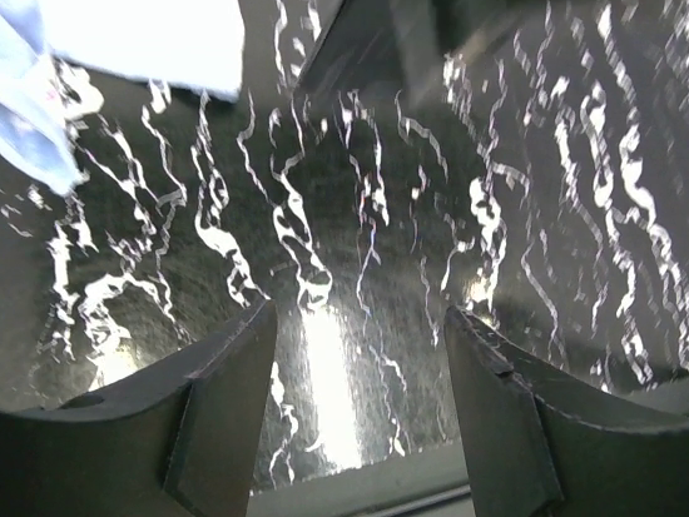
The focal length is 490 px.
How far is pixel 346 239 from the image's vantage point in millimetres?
375

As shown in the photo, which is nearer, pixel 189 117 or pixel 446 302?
pixel 189 117

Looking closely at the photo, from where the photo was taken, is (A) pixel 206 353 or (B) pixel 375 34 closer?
(A) pixel 206 353

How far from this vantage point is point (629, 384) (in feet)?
1.36

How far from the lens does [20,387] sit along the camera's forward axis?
0.31 metres

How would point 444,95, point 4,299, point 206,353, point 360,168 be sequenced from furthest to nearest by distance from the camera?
point 444,95 > point 360,168 > point 4,299 > point 206,353

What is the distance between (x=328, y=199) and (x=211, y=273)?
0.10 metres

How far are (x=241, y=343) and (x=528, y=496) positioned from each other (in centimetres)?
6.4

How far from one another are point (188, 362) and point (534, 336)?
0.36 metres

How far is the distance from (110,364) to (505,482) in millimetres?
298

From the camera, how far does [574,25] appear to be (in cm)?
46.6

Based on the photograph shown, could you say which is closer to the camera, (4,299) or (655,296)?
(4,299)

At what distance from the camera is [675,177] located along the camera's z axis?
467 millimetres

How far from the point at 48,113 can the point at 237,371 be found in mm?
276

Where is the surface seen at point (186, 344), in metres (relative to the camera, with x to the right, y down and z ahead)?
(-0.107, 0.059, 0.336)

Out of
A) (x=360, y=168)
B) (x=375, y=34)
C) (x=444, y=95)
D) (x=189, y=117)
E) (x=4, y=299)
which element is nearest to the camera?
(x=375, y=34)

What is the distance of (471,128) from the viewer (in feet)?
1.37

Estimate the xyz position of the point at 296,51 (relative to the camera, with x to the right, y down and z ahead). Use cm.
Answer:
(-3.8, -16.5, 38.9)

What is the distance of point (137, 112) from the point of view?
0.35 metres

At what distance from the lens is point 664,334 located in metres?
0.43

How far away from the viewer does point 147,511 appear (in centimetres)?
6.9

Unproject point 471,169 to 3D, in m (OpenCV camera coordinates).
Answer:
(0.109, -0.076, 0.411)

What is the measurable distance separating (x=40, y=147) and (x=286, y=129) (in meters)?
0.16
